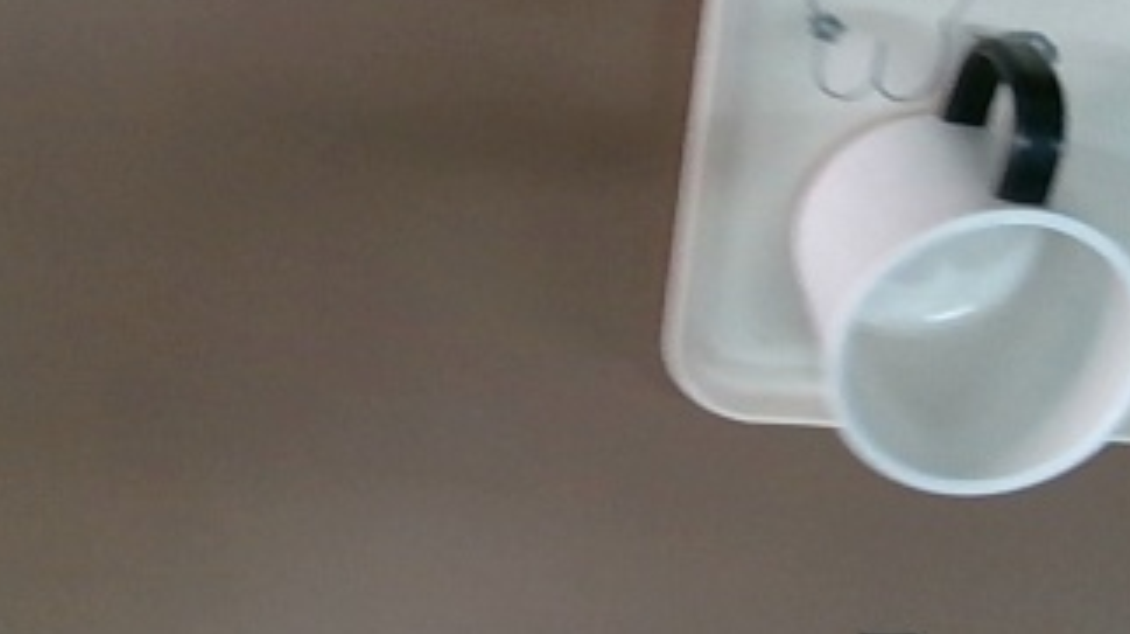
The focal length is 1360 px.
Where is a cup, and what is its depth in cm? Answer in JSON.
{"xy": [984, 320], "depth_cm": 47.6}
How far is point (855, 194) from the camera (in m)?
0.43
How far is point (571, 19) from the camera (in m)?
0.43
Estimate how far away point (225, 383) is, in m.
0.49
